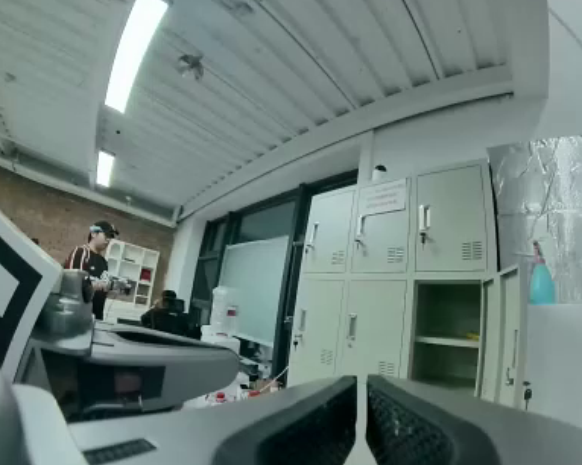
Depth order question: does the door located at column 511, row 333 come after the surface at column 210, row 348 going away from the camera? Yes or no?
yes

Say which is more distant from the camera: the surface at column 521, row 251 or the surface at column 201, row 170.
surface at column 201, row 170

camera to the surface at column 417, row 192 distance pls
Answer in centimeters. Just the number.
83.0

Based on this photo, what's the distance between the door located at column 511, row 333 and the surface at column 417, row 192 in centimeters? Just the number.
64.0

Depth to the surface at column 157, row 318, please. Answer in centimeters. Just the number.
281.5

Which would the camera see as farther away: the surface at column 219, row 215 or the surface at column 532, row 345?
surface at column 219, row 215

